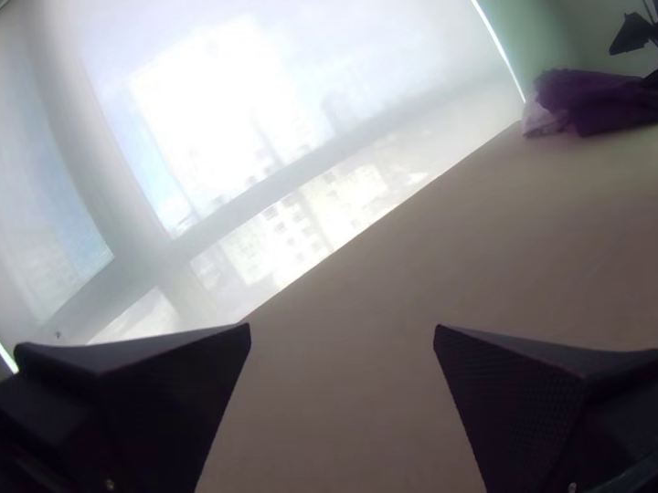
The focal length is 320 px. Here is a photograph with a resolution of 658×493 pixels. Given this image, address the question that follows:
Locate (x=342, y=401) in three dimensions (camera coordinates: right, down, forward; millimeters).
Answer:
(10, 131, 245)

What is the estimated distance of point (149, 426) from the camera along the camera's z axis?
0.051 m

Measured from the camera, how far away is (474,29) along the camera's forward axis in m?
0.880

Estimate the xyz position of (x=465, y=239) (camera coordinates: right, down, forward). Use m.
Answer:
(0.171, -0.009, 0.369)

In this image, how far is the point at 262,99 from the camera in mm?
660

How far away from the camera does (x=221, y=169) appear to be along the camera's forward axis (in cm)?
64.4

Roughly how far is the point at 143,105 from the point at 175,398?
71.5 cm

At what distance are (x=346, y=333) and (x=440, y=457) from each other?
0.188m

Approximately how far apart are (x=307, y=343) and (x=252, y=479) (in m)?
0.174

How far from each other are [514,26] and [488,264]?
50.77 inches

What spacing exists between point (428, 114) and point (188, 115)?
645mm

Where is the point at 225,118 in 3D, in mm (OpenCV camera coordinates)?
(-232, -285, 634)

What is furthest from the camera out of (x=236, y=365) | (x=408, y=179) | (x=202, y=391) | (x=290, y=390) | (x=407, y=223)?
(x=408, y=179)

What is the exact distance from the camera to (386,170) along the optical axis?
0.793 meters

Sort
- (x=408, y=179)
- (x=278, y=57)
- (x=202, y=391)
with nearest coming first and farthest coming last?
(x=202, y=391) < (x=278, y=57) < (x=408, y=179)

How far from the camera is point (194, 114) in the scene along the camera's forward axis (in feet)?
1.990

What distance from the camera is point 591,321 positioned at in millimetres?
165

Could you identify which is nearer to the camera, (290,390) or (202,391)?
(202,391)

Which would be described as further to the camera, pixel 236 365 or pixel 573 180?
pixel 573 180

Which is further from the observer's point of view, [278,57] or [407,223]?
[278,57]

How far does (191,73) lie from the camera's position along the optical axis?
591 mm

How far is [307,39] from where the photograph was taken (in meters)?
0.680

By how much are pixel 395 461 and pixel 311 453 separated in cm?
7.2
